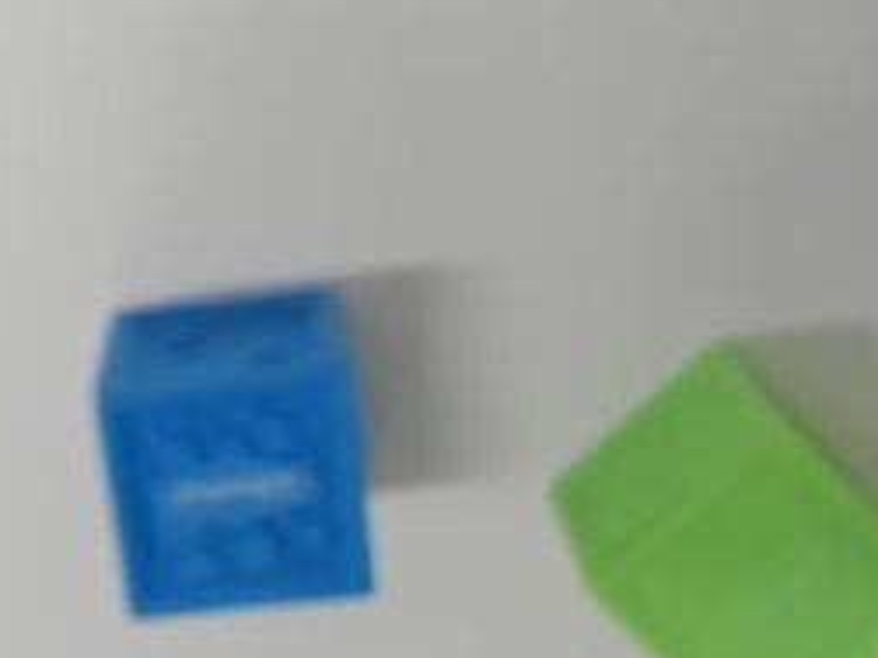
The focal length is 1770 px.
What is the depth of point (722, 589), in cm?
37.3
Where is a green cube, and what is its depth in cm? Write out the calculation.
Location: (732, 547)
Edge pixels: (644, 642), (839, 466)
Apparent size = √((839 - 644)² + (642 - 466)²) = 263 px
True size ≈ 5.5 cm
Depth = focal length × true size / apparent size = 1770 × 5.5 / 263 = 37.0 cm
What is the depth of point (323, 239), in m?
0.41
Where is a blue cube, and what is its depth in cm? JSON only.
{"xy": [229, 397], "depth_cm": 36.5}
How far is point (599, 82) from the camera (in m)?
0.40
